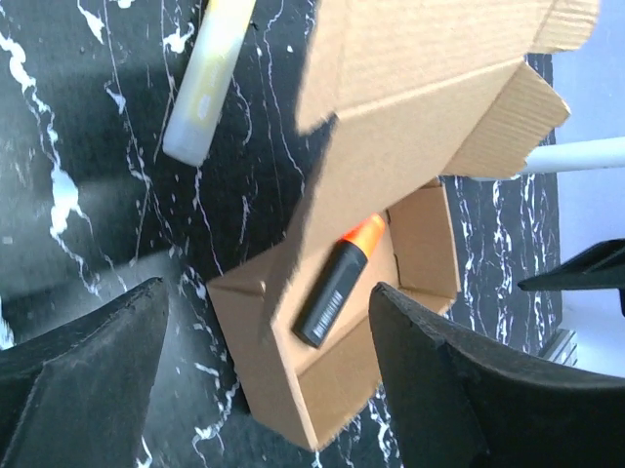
Which of the marker near x=341, y=283 and the surface at x=69, y=124 is at the front, depth-wise?
a. the marker near x=341, y=283
b. the surface at x=69, y=124
Answer:
b. the surface at x=69, y=124
Depth to the surface at x=104, y=148, please.
a. 7.3 inches
b. 11.1 inches
Answer:
a. 7.3 inches
Tell me the distance between the camera and the surface at x=401, y=119.
a. 6.9 inches
b. 15.0 inches
c. 10.2 inches
Answer:
a. 6.9 inches
